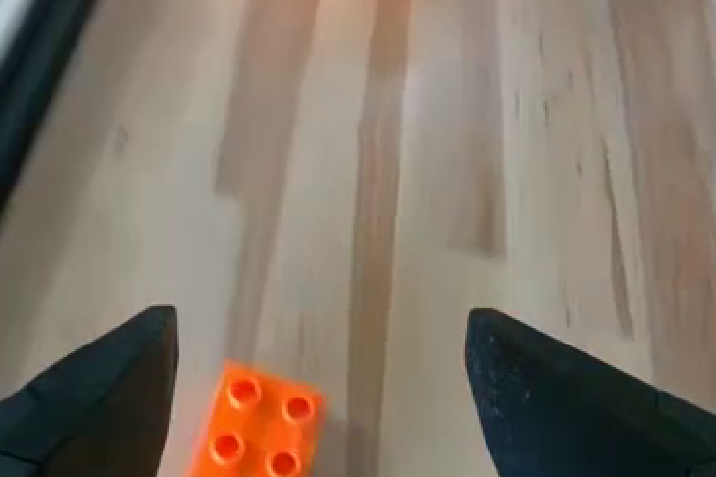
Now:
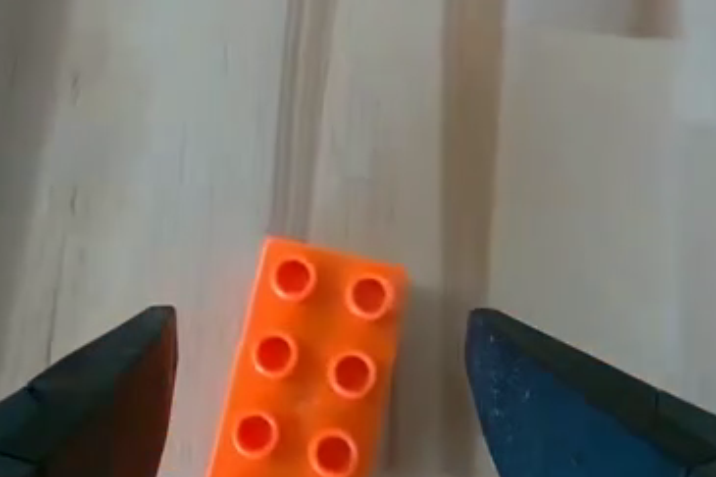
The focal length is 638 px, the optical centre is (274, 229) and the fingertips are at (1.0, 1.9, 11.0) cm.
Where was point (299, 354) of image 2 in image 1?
[245, 448]
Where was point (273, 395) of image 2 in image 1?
out of view
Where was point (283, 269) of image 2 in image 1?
[237, 385]
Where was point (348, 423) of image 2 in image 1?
out of view
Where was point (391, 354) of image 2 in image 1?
[310, 459]
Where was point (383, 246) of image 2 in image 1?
[305, 385]
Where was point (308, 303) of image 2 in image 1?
[254, 412]
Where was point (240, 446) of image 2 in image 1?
out of view
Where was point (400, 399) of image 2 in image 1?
out of view
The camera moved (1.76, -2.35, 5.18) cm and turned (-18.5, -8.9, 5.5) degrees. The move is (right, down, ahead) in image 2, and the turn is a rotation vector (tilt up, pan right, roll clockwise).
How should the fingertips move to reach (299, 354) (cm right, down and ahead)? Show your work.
Match in image 1: (245, 448)
Lens distortion: small
Without the rotation = (245, 448) rotated by (18.5, 8.9, -5.5) degrees = (355, 232)
Parallax in y = 232 - 354 = -122 px
Pixels from centre = 232 - 229 = 3 px
Depth = (focal length * move down - pixels from centre * move ahead) / parallax = (638 * (-2.35) - 3 * 5.18) / (-122) = (-1499.3 - 15.54) / (-122) = -1514.84 / (-122) = 12.4 cm
Right of the camera = (x - centre x) * depth / focal length = (299 - 274) * 12.4 / 638 = 0.5 cm
Down from the camera = (y - centre y) * depth / focal length = (354 - 229) * 12.4 / 638 = 2.4 cm
Offset = (right, down, depth) - fingertips = (0.5, 2.4, 12.4) - (1.0, 1.9, 11.0) = (-0.5, 0.5, 1.4) cm
Is that point where the fingertips would close? maybe
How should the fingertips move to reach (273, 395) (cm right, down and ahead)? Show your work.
Match in image 1: out of view, so can't triangulate
Estimated depth ≈ 12.5 cm
Right of the camera = (x - centre x) * depth / focal length = (273 - 274) * 12.5 / 638 = 0.0 cm
Down from the camera = (y - centre y) * depth / focal length = (395 - 229) * 12.5 / 638 = 3.3 cm
Offset = (right, down, depth) - fingertips = (0.0, 3.3, 12.5) - (1.0, 1.9, 11.0) = (-1.0, 1.4, 1.5) cm
Is that point where the fingertips would close? maybe
